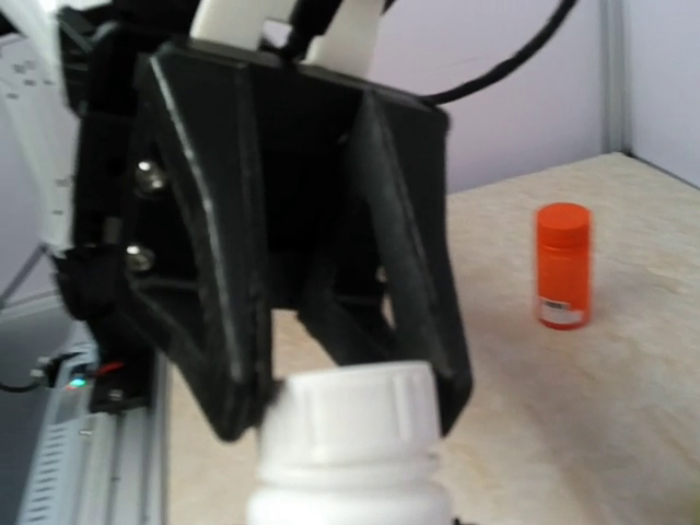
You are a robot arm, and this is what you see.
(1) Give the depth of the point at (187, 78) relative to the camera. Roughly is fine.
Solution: Roughly 10 cm.
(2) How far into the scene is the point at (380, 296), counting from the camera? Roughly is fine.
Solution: Depth: 15 cm.
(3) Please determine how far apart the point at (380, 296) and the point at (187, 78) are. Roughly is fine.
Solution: Somewhere around 7 cm.
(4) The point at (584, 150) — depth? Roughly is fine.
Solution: Approximately 89 cm.
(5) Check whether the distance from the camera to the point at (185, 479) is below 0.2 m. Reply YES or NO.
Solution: NO.
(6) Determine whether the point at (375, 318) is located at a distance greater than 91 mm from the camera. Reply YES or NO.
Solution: YES.
